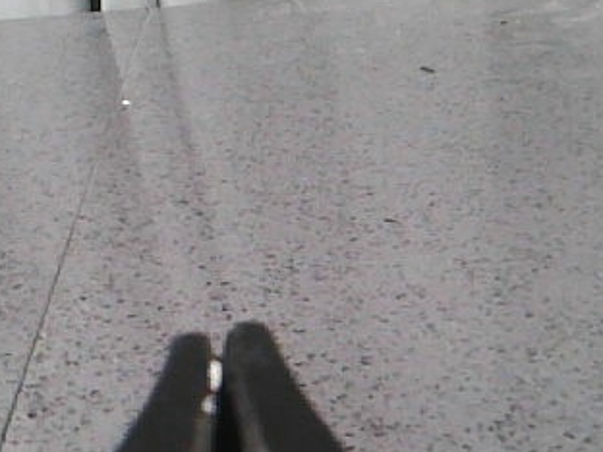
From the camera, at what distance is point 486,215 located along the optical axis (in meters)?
0.36

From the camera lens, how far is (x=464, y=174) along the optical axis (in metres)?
0.40

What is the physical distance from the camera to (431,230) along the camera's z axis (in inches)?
13.91

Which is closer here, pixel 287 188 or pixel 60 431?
pixel 60 431

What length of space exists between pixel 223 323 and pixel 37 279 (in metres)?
0.08

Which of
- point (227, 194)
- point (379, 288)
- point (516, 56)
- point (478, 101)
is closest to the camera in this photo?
point (379, 288)

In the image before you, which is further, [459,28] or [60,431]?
[459,28]

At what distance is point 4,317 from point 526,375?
166 mm

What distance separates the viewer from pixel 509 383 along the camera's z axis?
10.81 inches

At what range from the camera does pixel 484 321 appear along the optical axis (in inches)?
11.83

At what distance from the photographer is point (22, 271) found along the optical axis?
343 mm

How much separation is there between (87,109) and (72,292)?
192mm

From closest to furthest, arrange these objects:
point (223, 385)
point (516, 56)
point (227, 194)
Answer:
point (223, 385), point (227, 194), point (516, 56)

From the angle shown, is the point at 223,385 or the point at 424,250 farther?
the point at 424,250

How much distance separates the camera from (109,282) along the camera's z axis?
0.33m

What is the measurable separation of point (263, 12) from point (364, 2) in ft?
0.23

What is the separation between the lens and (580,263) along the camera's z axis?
1.080ft

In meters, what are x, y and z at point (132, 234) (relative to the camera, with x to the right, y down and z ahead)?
(-0.065, 0.004, 0.365)

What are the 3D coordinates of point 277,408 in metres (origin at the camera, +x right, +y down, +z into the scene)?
(-0.002, 0.017, 0.094)

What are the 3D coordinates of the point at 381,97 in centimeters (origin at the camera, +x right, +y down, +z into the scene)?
(4.1, -6.5, 48.3)

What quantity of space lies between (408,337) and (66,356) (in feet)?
0.34

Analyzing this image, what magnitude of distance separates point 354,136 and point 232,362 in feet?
1.12

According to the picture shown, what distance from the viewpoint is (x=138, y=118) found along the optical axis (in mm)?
476
